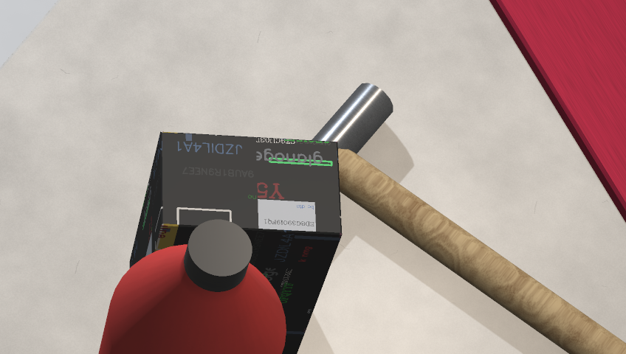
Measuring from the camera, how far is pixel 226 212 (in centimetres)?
139.4

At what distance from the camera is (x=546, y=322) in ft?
5.082

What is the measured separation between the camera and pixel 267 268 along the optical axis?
56.33 inches

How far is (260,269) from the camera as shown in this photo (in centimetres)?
143.2

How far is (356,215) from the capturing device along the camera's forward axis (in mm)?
1587

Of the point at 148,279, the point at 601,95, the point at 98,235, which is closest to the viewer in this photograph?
the point at 148,279

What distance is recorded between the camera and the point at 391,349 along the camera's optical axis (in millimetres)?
1545

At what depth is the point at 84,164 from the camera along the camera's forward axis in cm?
157.2

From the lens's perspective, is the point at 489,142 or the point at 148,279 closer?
the point at 148,279

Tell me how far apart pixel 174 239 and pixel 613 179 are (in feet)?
1.129

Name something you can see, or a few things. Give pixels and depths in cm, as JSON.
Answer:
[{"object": "hammer", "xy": [449, 234], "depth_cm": 156.2}]

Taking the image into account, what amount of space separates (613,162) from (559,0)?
0.123m

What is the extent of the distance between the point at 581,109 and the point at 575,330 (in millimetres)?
165

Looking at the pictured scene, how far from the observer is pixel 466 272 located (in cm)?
156.1

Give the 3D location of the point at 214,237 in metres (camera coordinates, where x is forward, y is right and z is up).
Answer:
(1.205, -0.046, -0.028)

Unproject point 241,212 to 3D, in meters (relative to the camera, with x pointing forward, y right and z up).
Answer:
(1.396, -0.039, -0.019)

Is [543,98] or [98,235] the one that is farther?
[543,98]

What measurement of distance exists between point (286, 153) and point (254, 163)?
0.020m
